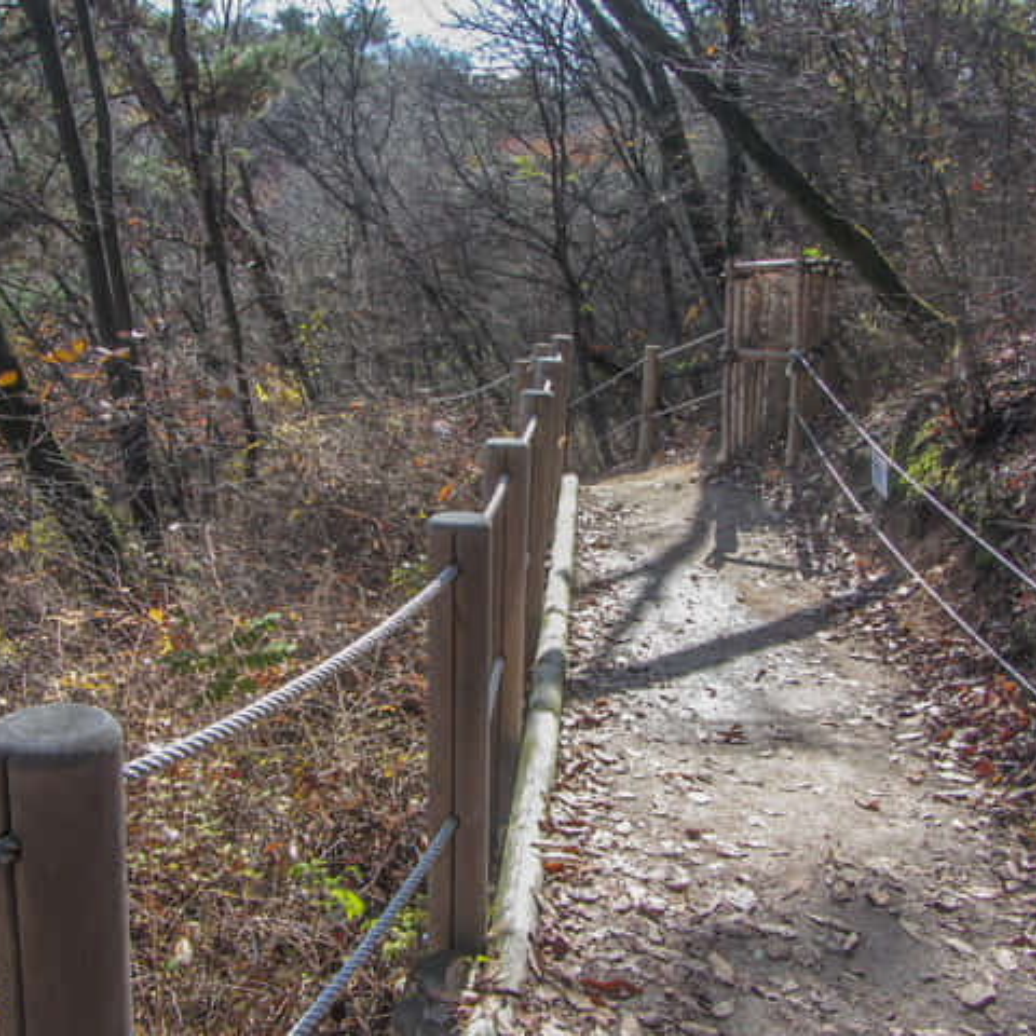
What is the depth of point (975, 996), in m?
3.077
